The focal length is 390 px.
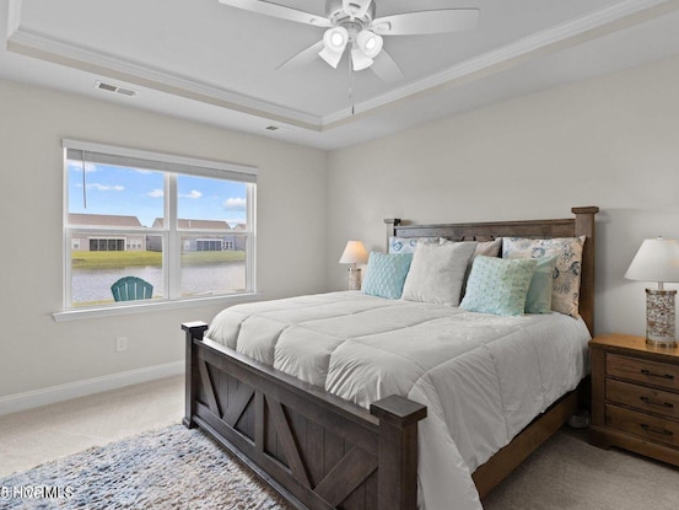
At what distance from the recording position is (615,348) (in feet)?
7.61

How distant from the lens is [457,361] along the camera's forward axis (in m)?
1.68

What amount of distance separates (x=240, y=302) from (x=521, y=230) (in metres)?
2.96

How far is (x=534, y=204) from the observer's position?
3.16 m

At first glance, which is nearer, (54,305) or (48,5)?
(48,5)

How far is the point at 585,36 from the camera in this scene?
235 cm

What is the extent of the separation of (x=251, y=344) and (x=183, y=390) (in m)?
1.63

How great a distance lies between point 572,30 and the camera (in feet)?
7.79

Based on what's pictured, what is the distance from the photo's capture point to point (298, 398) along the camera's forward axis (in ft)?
6.03

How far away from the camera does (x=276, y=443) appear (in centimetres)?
206

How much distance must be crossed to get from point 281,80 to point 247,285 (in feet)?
7.45

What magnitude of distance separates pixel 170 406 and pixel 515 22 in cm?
365

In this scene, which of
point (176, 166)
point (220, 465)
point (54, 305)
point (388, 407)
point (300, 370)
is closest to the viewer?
point (388, 407)

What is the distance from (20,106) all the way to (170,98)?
106cm

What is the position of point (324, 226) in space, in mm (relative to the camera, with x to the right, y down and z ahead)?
(-189, -373, 5215)

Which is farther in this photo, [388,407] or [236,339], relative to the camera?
[236,339]

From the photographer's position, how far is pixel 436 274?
3004 mm

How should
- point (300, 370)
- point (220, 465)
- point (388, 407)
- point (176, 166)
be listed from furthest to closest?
point (176, 166) > point (220, 465) > point (300, 370) > point (388, 407)

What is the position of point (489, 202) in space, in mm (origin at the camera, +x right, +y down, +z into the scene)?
(1346, -473, 3471)

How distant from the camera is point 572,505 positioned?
1875 mm

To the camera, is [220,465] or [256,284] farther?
[256,284]

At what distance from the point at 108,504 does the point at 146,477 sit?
0.75 ft

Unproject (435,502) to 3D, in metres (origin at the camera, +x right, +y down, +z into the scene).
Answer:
(0.34, 0.87, 1.37)
